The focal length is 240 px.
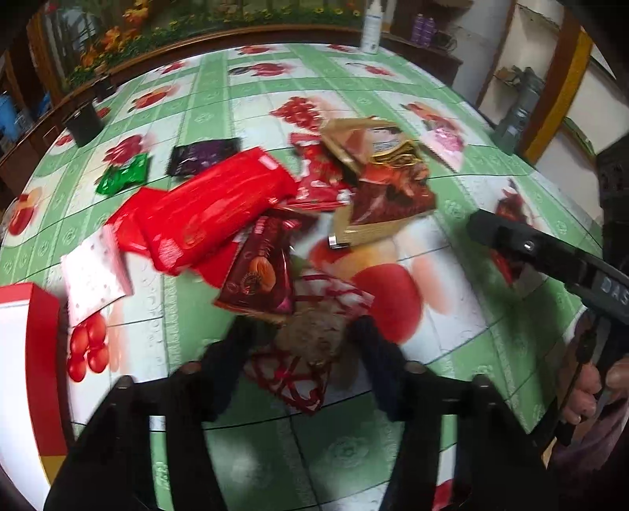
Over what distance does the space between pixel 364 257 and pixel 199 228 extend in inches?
3.87

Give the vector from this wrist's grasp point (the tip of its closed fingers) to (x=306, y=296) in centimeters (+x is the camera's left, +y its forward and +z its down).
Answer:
(-0.2, -0.1, -1.4)

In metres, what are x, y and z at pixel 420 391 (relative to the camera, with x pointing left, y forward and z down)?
(-0.038, 0.063, 0.043)

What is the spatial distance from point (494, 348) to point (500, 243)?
0.259 ft

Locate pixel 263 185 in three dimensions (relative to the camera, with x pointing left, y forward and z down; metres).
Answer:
(0.024, 0.141, -0.044)

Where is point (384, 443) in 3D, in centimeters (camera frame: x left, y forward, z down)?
(-4.3, 9.4, 9.7)

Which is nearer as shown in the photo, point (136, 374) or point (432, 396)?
point (432, 396)

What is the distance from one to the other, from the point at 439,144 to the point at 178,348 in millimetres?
272

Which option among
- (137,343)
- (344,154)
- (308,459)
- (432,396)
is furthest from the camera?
(344,154)

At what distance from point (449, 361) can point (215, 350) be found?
0.421ft

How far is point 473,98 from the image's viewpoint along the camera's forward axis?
0.999 metres

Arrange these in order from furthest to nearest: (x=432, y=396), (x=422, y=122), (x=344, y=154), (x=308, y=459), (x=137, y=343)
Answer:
(x=422, y=122), (x=344, y=154), (x=137, y=343), (x=308, y=459), (x=432, y=396)

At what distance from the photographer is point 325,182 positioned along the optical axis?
0.157m

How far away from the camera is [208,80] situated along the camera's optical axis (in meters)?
0.297

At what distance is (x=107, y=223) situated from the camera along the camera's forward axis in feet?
0.453

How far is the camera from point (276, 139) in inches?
8.03

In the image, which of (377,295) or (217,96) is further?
(217,96)

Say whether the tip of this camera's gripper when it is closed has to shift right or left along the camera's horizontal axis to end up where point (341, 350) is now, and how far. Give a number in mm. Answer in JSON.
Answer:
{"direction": "right", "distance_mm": 20}

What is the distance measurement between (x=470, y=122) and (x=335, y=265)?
0.369m

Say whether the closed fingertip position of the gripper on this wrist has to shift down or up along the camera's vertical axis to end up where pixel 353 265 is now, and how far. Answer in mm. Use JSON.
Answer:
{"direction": "up", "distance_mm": 30}

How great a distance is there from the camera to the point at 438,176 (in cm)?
19.4

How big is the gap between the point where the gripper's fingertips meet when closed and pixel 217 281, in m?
0.052

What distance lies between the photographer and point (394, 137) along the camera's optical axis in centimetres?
15.2

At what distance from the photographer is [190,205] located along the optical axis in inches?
4.94

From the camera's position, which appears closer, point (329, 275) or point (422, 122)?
point (329, 275)

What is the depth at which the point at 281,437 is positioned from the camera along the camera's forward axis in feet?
0.315

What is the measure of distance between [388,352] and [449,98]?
478 mm
